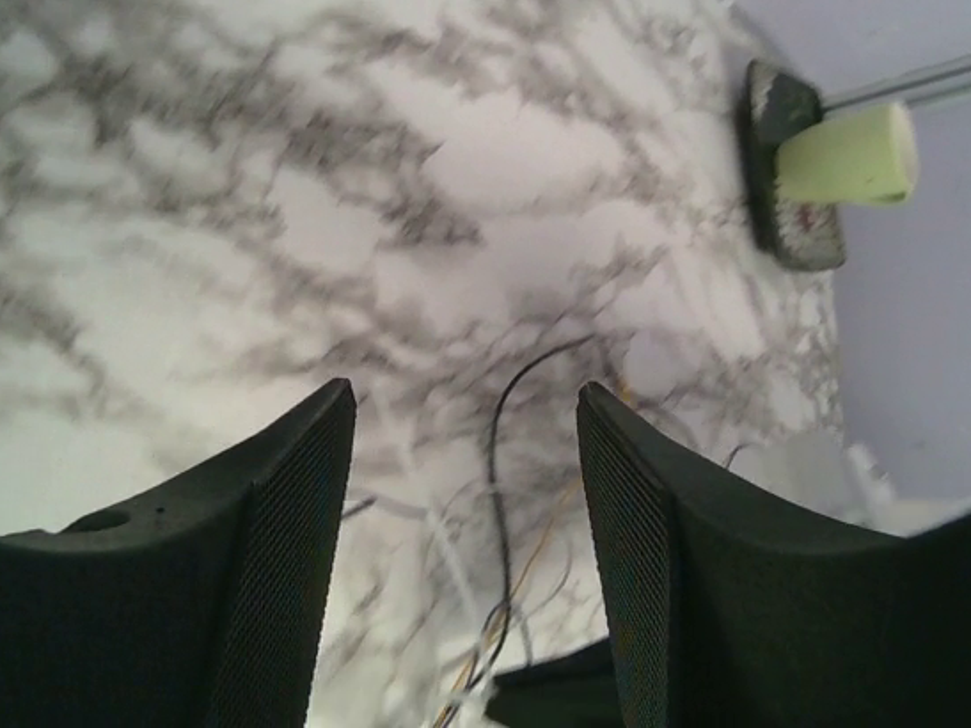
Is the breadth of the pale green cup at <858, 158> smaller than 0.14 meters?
yes
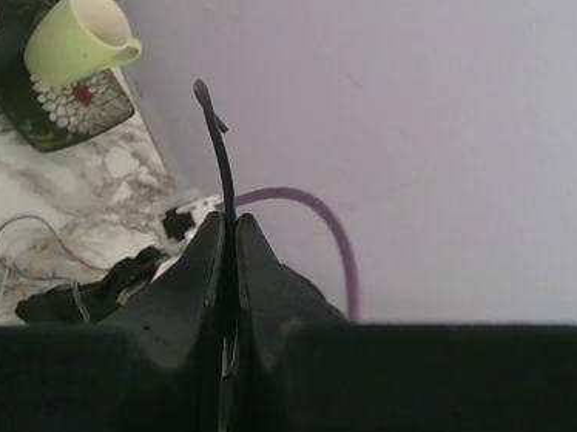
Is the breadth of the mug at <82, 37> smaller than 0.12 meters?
yes
